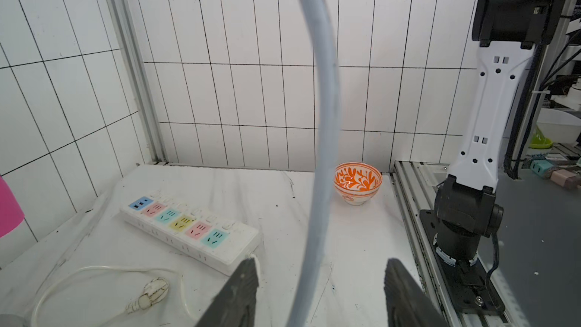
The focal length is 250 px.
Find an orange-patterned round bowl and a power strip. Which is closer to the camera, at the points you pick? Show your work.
Orange-patterned round bowl: pixel (358, 179), depth ≈ 59.5 cm
Power strip: pixel (217, 239), depth ≈ 43.2 cm
Comparison: 43.2 < 59.5
Closer: power strip
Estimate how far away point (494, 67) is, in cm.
33.2
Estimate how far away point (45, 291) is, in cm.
38.6
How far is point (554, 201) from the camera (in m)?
0.567
